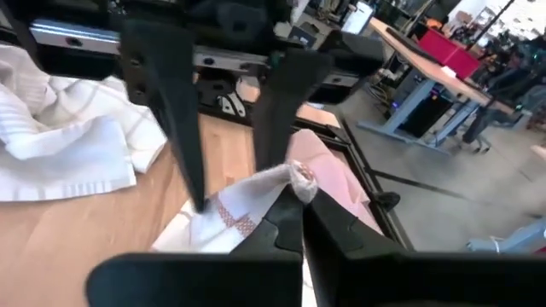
Given the spot at pixel <484, 123> and the spot at pixel <323, 277>, the farther one from the lens is the spot at pixel <484, 123>.
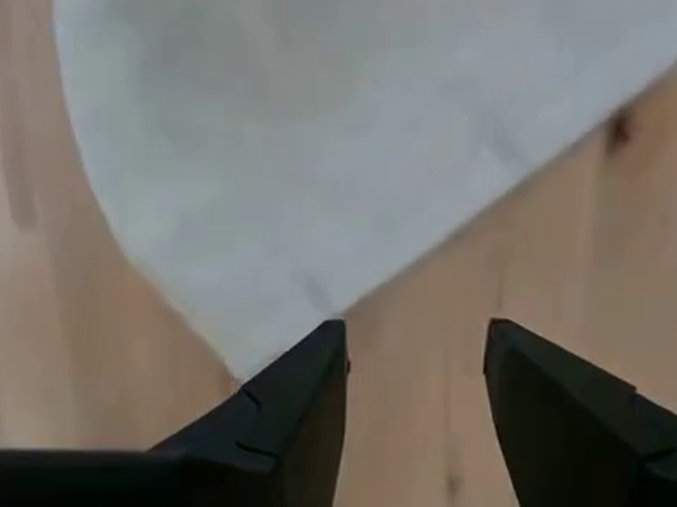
Given the spot at pixel <499, 180> and the spot at pixel <264, 384>, the farther one from the lens is the spot at pixel <499, 180>.
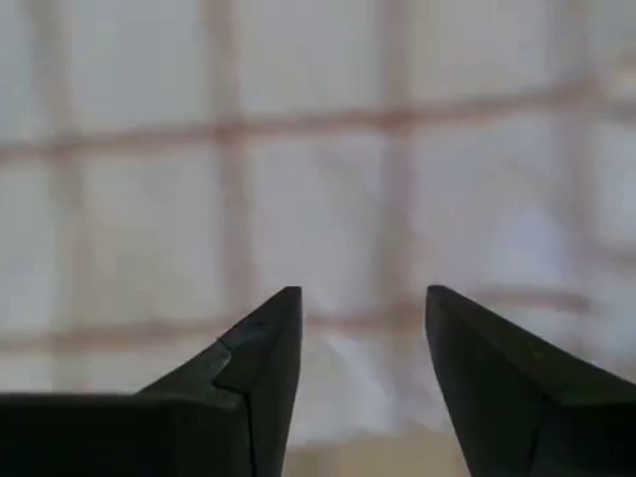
Given the spot at pixel <351, 72> and the spot at pixel <27, 410>, the farther one from the lens is the spot at pixel <351, 72>.
